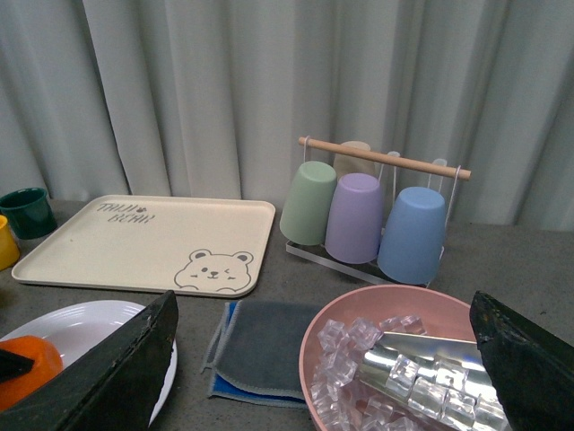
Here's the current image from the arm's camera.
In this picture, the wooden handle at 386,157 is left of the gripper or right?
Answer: Right, that's it.
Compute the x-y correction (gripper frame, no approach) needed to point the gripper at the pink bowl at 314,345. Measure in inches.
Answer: It's 0.7in to the right and 7.8in down.
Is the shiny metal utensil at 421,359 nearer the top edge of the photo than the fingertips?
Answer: No.
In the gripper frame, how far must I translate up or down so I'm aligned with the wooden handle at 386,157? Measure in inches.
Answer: You'd move 4.3in down.
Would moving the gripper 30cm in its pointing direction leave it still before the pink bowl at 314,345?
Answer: No.
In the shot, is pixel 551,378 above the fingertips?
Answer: No.
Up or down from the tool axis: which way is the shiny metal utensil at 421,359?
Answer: It's down in the gripper's frame.
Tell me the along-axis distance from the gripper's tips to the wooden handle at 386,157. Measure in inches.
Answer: Approx. 16.1in.
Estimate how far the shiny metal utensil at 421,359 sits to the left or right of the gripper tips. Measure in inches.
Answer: Best guess: 4.3in to the right.
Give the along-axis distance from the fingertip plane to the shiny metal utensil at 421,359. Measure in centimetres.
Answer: 13.3cm or so.
